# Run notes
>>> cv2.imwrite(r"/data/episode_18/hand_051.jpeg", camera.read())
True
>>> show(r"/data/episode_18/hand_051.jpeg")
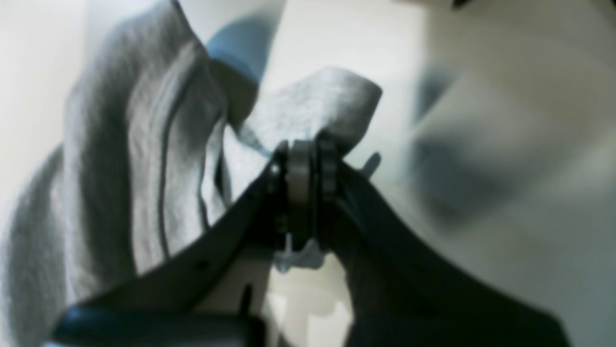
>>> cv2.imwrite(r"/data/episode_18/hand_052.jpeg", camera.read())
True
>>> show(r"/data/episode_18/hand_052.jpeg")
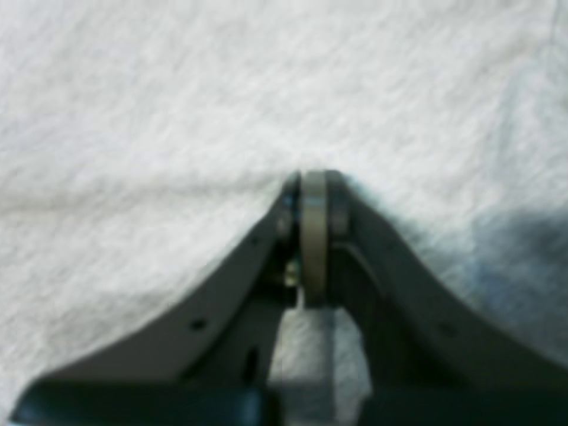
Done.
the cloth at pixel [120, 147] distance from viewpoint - 14.3 cm
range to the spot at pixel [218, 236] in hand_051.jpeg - 6.8 cm
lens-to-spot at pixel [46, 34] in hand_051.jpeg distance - 25.4 cm
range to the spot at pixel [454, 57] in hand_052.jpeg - 12.8 cm
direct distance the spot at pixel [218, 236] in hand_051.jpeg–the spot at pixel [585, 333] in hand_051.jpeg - 16.5 cm
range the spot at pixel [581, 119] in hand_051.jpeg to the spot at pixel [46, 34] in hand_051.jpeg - 42.9 cm
